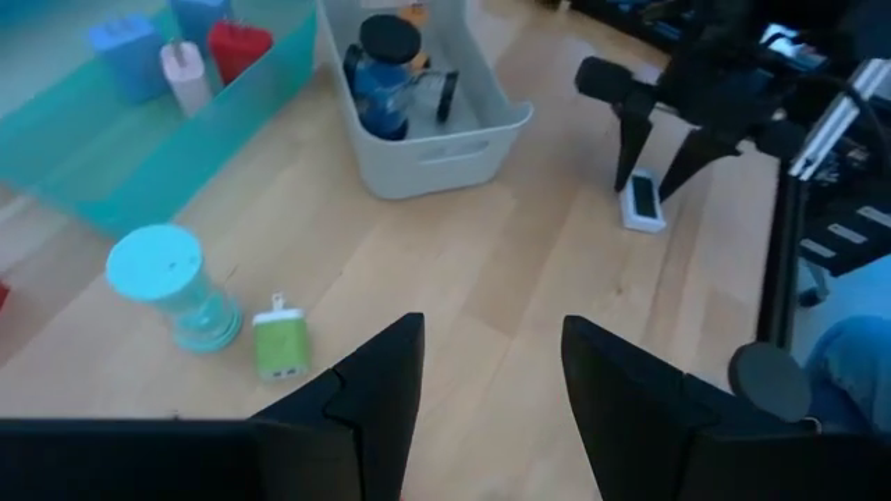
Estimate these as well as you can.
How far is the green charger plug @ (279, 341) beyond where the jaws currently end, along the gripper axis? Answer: approx. 0.152 m
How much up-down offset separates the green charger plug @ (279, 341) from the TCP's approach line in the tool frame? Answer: down by 0.093 m
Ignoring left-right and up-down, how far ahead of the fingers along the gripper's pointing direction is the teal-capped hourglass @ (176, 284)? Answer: approx. 0.110 m
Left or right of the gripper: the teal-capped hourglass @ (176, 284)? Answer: left
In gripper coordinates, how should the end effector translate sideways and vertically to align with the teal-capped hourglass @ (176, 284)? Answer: left by 0.149 m; down by 0.036 m
